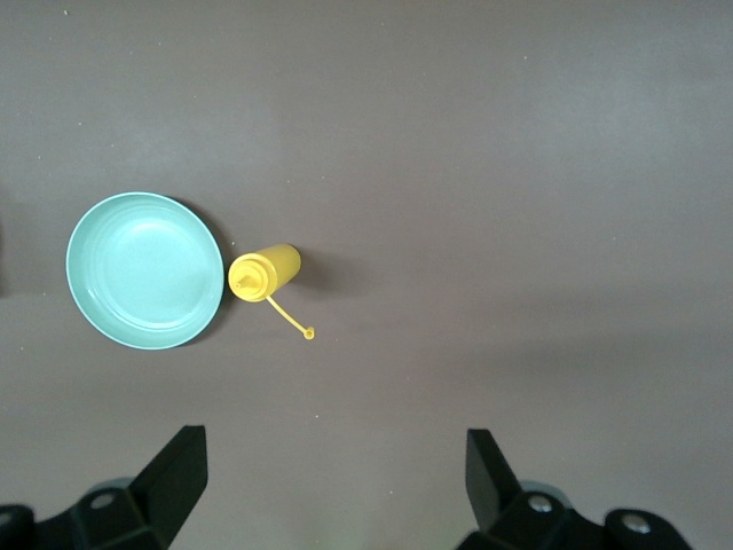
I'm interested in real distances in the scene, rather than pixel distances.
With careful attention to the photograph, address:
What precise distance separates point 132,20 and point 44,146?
19.1 centimetres

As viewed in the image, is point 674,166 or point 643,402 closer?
point 674,166

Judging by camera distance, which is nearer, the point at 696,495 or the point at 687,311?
the point at 687,311

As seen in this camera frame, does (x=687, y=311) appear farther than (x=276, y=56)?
Yes

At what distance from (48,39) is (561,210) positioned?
0.654 metres

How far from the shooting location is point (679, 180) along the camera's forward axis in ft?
1.757

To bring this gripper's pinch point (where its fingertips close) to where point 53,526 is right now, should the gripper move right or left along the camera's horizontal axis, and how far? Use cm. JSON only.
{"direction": "left", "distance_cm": 6.3}

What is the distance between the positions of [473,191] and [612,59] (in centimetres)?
22.0

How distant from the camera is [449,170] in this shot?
54.1cm

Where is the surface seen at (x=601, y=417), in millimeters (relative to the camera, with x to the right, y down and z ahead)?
(311, 189, 589)

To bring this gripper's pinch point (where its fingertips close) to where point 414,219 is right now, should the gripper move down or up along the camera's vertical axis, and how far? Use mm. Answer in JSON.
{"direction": "up", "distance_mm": 131}

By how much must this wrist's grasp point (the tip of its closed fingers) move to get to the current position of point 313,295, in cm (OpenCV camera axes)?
(-6.2, -3.6, 40.8)

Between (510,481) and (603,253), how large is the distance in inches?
20.25

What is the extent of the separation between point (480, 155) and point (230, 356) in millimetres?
411

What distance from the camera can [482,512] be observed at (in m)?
0.126

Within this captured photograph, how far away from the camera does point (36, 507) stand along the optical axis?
24.94 inches

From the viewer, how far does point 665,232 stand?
1.792 feet

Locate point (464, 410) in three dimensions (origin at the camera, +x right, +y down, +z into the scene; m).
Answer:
(0.127, 0.179, 0.593)

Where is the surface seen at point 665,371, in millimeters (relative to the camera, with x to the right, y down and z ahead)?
(389, 125, 576)

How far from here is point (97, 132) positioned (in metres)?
0.544

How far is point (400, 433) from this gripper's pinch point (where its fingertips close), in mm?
467

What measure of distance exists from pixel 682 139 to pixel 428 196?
31.1 centimetres

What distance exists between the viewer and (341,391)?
23.34 inches

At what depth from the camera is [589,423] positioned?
59.1cm

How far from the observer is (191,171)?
0.549 metres
